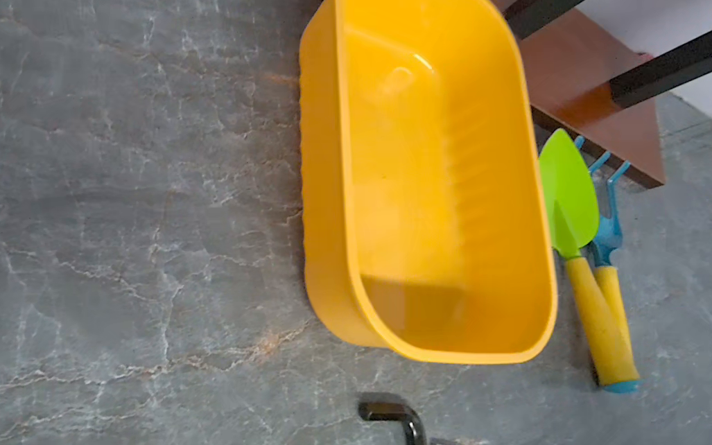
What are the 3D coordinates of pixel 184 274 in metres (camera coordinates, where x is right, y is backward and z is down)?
(-0.096, -0.245, 0.027)

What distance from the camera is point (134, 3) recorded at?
265mm

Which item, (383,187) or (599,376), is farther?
(599,376)

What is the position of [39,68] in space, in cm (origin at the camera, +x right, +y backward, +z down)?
(-16.9, -22.1, -7.8)

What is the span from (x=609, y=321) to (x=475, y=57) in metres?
0.224

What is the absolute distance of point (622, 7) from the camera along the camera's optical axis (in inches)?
23.08

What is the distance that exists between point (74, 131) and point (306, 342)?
17.5 cm

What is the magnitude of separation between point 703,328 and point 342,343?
474mm

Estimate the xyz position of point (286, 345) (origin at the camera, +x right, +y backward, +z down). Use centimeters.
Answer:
(-4.3, -27.4, 6.9)

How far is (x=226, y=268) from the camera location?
262mm

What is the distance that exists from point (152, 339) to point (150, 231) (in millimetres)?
55

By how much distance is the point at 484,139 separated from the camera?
1.251 ft

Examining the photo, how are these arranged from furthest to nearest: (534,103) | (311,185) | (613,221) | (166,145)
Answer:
(613,221), (534,103), (311,185), (166,145)

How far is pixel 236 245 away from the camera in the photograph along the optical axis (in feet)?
0.885

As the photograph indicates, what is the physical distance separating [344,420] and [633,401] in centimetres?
31.3

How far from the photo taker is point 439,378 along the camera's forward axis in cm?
34.0

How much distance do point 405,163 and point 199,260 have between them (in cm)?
17.6

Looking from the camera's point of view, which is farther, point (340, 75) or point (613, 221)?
point (613, 221)

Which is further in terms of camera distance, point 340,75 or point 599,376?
point 599,376

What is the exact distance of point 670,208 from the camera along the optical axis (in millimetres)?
622

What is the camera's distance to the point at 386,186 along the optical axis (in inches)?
13.73

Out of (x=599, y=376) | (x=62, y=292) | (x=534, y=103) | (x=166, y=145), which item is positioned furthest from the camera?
(x=534, y=103)

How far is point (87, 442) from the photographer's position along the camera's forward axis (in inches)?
7.69
